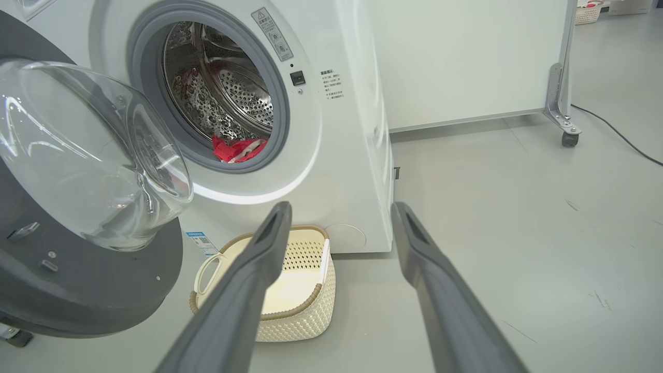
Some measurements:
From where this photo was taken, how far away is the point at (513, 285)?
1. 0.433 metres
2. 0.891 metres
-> 1. 0.433 metres
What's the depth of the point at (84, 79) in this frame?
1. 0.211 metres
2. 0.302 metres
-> 2. 0.302 metres
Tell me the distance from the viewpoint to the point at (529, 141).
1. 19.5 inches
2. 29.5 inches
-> 2. 29.5 inches
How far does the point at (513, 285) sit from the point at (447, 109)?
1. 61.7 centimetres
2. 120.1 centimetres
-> 1. 61.7 centimetres
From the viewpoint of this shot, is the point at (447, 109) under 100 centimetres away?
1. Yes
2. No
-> 1. Yes
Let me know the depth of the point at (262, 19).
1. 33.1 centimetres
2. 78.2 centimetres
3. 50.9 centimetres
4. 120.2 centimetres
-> 1. 33.1 centimetres
